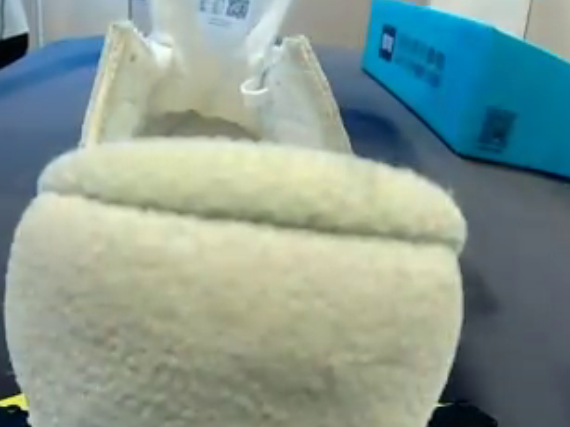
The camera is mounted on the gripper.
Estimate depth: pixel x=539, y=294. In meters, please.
0.217
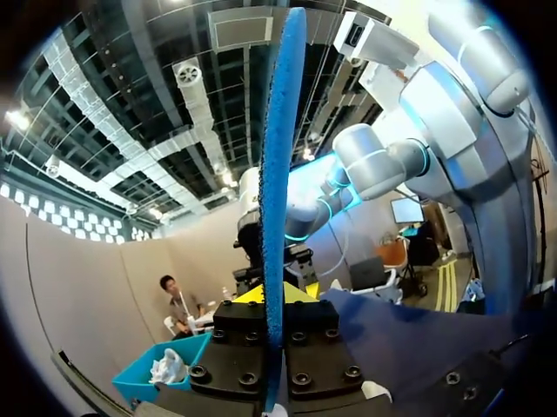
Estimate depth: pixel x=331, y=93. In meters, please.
4.816
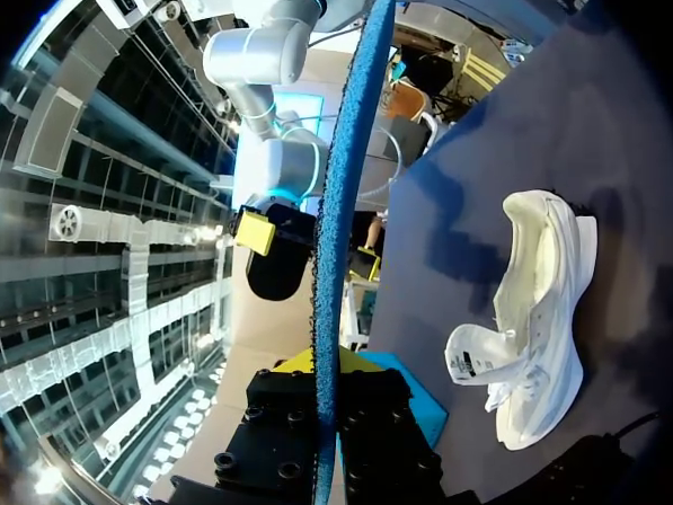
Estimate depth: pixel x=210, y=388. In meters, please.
4.911
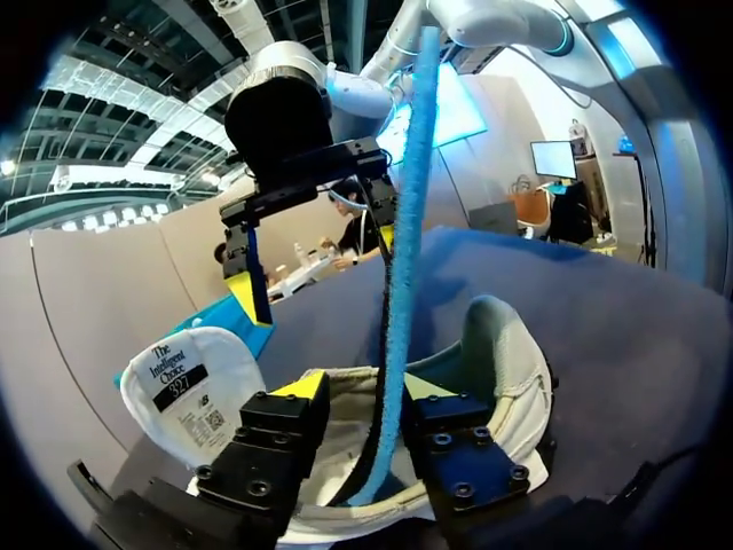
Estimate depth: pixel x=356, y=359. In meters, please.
0.328
